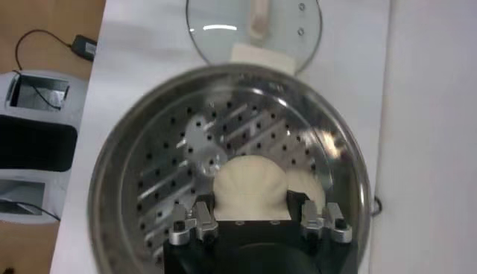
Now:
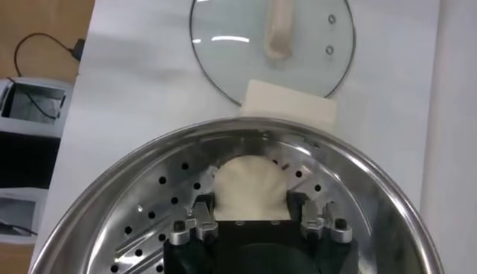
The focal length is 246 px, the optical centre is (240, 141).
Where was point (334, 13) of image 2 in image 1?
[303, 2]
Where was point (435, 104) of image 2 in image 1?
[388, 75]
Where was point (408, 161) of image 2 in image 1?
[367, 121]
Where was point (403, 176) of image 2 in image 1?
[363, 133]
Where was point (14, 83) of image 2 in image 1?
[20, 76]
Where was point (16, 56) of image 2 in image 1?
[17, 51]
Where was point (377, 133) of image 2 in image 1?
[341, 99]
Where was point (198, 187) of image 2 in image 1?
[200, 124]
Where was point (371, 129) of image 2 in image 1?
[336, 96]
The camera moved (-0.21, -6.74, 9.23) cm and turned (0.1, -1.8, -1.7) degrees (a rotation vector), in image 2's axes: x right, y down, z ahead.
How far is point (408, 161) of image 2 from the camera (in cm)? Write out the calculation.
In image 1: (367, 121)
Lens distortion: small
With the camera's turn undone = (367, 121) rotated by (-0.1, 1.8, 1.7) degrees = (377, 125)
Disparity in y = 125 - 161 = -36 px
Pixels from centre = 125 - 141 = -16 px
Depth = (focal length * move down - pixels from centre * move ahead) / disparity = (246 * (-6.74) - (-16) * 9.23) / (-36) = (-1658.04 - (-147.68)) / (-36) = -1510.36 / (-36) = 42.0 cm
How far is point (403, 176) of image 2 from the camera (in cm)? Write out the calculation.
In image 1: (363, 133)
Lens distortion: small
With the camera's turn undone = (363, 133) rotated by (-0.1, 1.8, 1.7) degrees = (373, 137)
Disparity in y = 137 - 176 = -39 px
Pixels from centre = 137 - 141 = -4 px
Depth = (focal length * move down - pixels from centre * move ahead) / disparity = (246 * (-6.74) - (-4) * 9.23) / (-39) = (-1658.04 - (-36.92)) / (-39) = -1621.12 / (-39) = 41.6 cm
